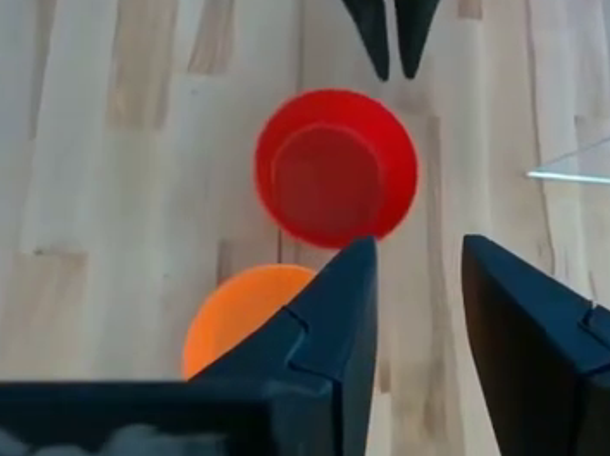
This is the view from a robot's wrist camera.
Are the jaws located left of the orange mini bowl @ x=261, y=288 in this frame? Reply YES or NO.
NO.
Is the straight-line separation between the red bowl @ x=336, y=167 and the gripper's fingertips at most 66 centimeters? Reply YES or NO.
YES.
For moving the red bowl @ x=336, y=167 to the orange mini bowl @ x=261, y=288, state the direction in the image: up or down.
Down.
